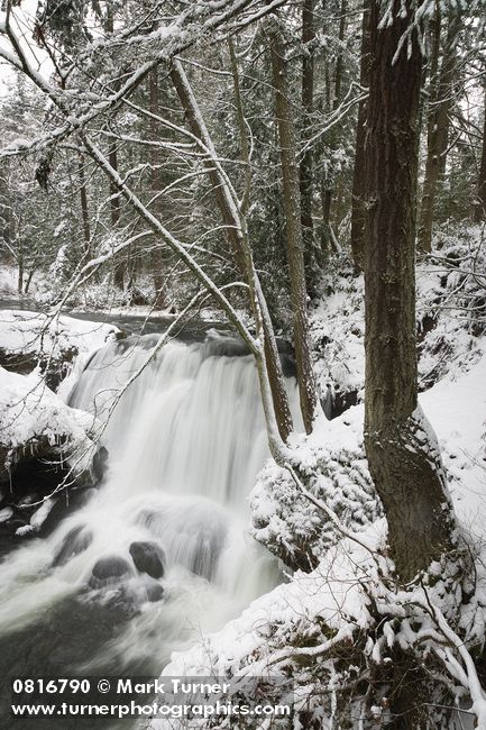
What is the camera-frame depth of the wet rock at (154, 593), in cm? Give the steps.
Edge pixels: (154, 581), (154, 602)
Real span parallel to the image plane ≈ 34.1 cm
Span in the image = 602 - 581 = 21 px
Focal length ≈ 410 px
Distance = focal length * real span / span in the image = 410 * 34.1 / 21 = 665.8 cm
